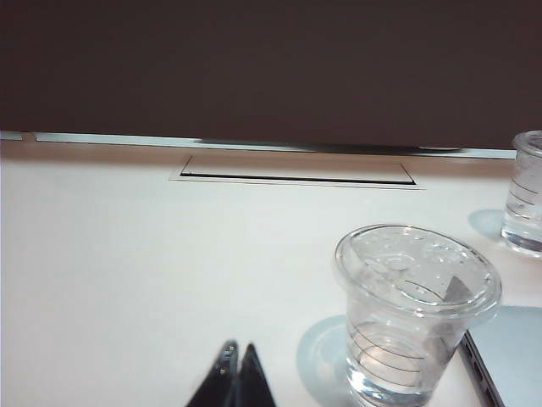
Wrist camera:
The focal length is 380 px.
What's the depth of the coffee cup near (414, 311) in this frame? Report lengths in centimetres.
approximately 21.0 centimetres
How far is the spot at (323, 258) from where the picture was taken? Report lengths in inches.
approximately 17.3 inches
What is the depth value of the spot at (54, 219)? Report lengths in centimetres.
approximately 51.2 centimetres
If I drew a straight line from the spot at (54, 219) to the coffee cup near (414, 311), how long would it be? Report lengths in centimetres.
approximately 47.9 centimetres
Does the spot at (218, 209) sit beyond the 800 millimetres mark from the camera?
no
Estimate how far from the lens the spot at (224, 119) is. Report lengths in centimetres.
approximately 74.9 centimetres
